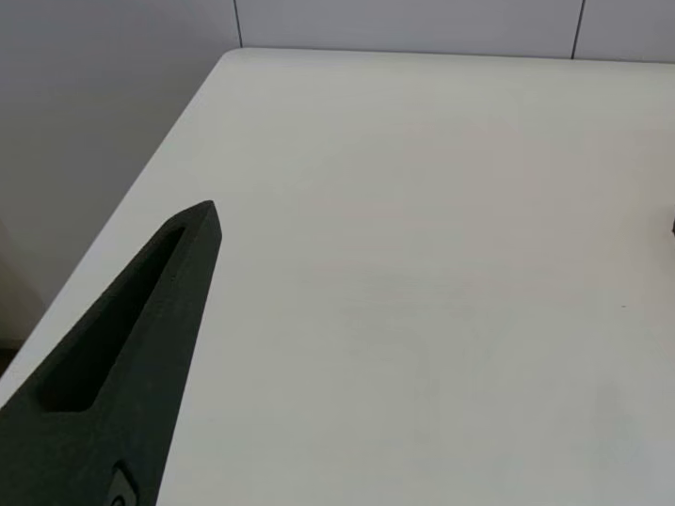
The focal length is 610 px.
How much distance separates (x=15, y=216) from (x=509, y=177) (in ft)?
2.169

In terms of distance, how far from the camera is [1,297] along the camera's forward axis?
94.5cm

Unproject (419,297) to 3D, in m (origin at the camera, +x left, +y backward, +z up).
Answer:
(-0.048, -0.347, -0.026)

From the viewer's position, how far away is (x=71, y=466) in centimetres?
6.8

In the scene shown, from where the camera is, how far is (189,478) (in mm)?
272

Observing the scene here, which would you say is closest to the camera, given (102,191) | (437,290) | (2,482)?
(2,482)

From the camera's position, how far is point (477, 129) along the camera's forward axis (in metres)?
0.489

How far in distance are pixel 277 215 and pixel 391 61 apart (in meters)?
0.261

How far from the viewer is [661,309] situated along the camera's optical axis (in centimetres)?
33.1

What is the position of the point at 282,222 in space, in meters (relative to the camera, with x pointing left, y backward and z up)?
(0.034, -0.404, 0.020)

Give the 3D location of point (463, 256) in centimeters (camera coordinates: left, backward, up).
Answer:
(-7.9, -37.2, -0.2)

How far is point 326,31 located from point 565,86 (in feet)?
0.790

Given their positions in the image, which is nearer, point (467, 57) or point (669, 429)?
point (669, 429)

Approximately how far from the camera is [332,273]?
36.5 cm

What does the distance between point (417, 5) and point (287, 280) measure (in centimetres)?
35.1

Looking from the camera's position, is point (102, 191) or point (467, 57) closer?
point (467, 57)

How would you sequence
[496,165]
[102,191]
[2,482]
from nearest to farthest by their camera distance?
1. [2,482]
2. [496,165]
3. [102,191]

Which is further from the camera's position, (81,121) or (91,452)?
(81,121)

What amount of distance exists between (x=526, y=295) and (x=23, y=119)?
2.028 ft

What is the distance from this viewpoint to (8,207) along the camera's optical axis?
2.680 feet

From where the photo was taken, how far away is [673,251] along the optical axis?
0.367 m

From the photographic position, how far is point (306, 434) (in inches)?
11.20

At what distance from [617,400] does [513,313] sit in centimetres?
7.3
